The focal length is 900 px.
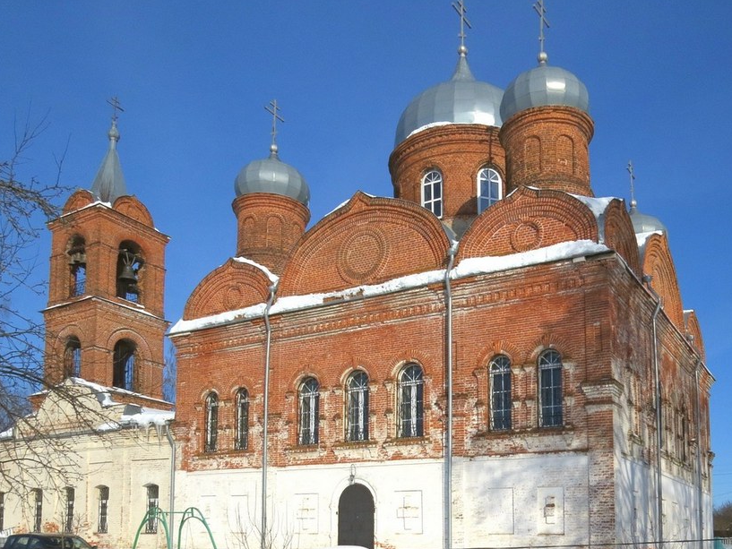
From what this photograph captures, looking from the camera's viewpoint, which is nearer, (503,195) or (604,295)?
(604,295)

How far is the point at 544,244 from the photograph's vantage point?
51.5ft

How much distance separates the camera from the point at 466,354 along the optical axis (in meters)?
15.7

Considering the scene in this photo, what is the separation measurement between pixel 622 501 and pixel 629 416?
1.53m

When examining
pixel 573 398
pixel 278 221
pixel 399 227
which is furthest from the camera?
pixel 278 221

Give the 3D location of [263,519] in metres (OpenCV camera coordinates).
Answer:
(-1.92, 4.62, 16.86)

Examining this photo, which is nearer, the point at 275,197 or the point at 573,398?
the point at 573,398

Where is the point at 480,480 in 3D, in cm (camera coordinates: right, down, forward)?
(193, 347, 1504)

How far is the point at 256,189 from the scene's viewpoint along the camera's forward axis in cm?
2316

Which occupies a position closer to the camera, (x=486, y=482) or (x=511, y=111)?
(x=486, y=482)

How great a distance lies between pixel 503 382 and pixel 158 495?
8854mm

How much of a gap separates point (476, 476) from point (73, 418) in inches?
408

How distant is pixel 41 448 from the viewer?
20.8m

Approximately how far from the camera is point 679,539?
17.9 meters

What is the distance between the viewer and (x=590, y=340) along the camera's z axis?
14.4 meters

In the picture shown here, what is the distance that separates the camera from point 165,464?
19773 mm

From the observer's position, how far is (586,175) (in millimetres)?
18533

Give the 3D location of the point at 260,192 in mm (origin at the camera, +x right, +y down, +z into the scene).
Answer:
(-2721, -2122, 23144)

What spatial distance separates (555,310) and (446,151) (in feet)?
22.2

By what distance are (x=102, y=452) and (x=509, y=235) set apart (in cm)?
1135

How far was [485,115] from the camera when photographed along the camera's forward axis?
68.4ft

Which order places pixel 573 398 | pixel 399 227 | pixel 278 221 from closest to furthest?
1. pixel 573 398
2. pixel 399 227
3. pixel 278 221

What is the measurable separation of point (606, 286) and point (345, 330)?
527cm
